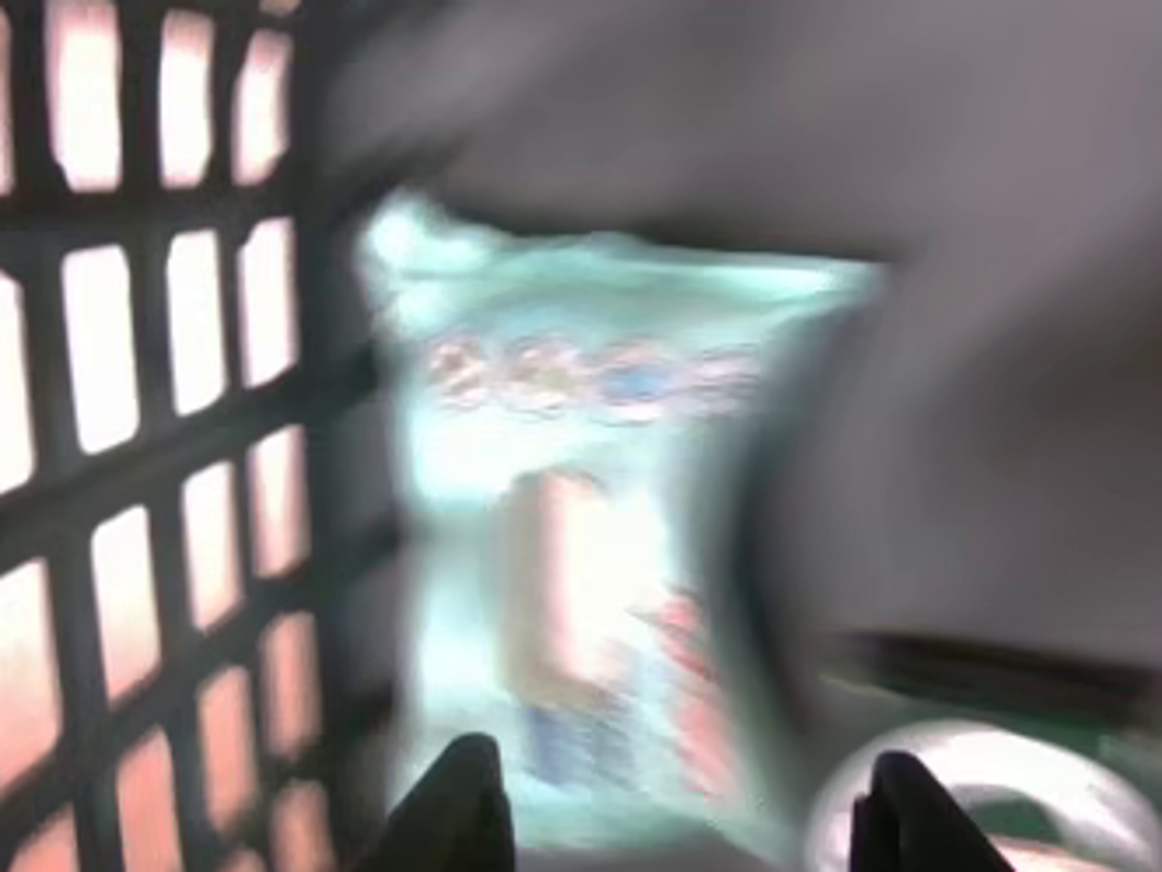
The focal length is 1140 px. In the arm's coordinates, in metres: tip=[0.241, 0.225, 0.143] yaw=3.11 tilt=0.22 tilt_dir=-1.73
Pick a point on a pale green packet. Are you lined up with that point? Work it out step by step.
Pale green packet: pixel (589, 355)
Where the gripper would land: (691, 475)
Offset right in the picture ≈ -0.017 m
Offset up in the picture ≈ 0.020 m
Picture right, in the arm's axes = (cos(yaw), sin(yaw)) = (cos(3.11), sin(3.11)) = (-1.000, 0.032)
Picture up, in the arm's axes = (-sin(yaw), cos(yaw)) = (-0.032, -1.000)
Move = offset right × picture right + offset up × picture up = -0.017 × (-1.000, 0.032) + 0.020 × (-0.032, -1.000) = (0.016, -0.021) m
Target = tip + move = (0.241, 0.225) + (0.016, -0.021) = (0.257, 0.204) m
Length of the move = √(0.016² + (-0.021)²) = 0.026 m
Lined up (within 0.02 m)? 0.026 ≥ 0.02, so no
